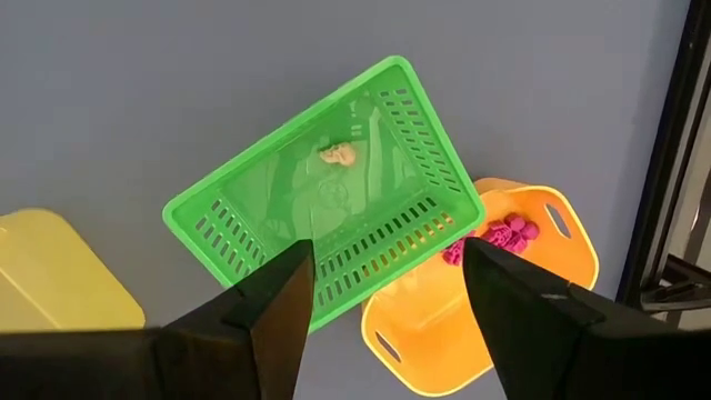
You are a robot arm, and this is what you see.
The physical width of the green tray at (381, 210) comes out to 14.8 centimeters.
